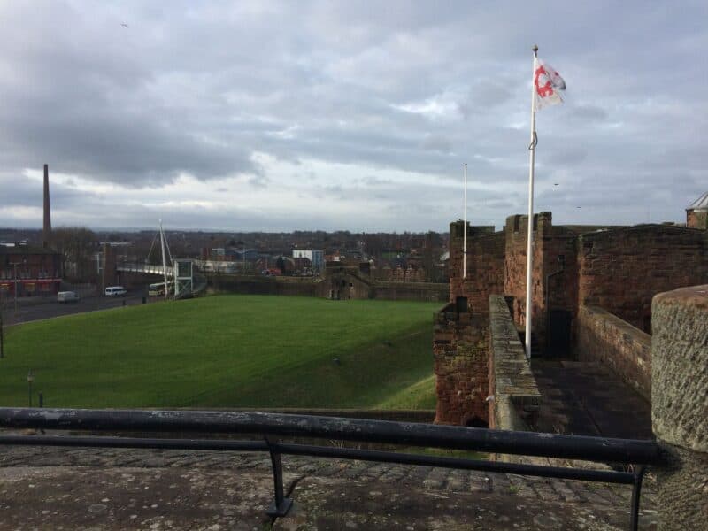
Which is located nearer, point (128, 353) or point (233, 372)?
point (233, 372)

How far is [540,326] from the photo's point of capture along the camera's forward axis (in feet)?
49.4

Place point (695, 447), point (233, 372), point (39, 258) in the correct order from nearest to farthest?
point (695, 447) < point (233, 372) < point (39, 258)

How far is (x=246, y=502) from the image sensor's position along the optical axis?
260cm

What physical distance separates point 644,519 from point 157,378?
966 inches

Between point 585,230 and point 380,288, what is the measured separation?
4067 centimetres

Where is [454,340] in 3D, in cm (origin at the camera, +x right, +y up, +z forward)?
(270, -201, 1486)

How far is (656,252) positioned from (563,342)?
3.29m

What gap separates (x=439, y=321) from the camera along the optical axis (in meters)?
15.0

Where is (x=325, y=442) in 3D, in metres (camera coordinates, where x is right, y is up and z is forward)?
(-0.70, -4.32, 13.43)

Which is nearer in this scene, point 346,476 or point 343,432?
point 343,432

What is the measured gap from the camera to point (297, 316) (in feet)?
143

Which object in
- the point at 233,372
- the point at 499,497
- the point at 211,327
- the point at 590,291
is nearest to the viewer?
the point at 499,497

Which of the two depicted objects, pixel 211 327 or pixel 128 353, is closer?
pixel 128 353

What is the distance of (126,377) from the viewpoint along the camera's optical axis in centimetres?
2445

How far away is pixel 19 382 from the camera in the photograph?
23188mm

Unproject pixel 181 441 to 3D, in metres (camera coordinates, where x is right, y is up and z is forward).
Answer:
(-0.77, -0.78, 2.46)

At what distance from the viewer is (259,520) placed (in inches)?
94.8

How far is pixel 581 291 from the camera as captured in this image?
1455 cm

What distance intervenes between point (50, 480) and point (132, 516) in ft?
2.48

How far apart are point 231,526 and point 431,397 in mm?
17387

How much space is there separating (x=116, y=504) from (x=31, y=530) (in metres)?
0.35

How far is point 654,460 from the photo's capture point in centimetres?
191
